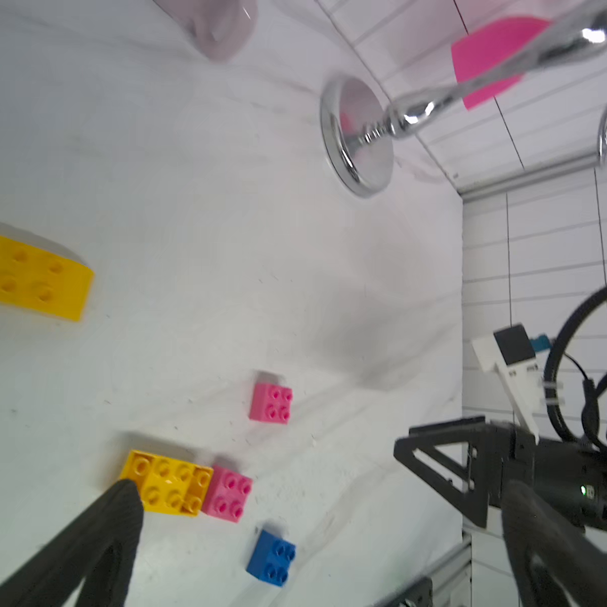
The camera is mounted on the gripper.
the blue cube @ <274, 553> how wide
Give it in centimetres.

approx. 3.7 cm

How far is the blue cube @ <274, 553> from me, looking through this camera? Give it in centimetres.

approx. 30.0 cm

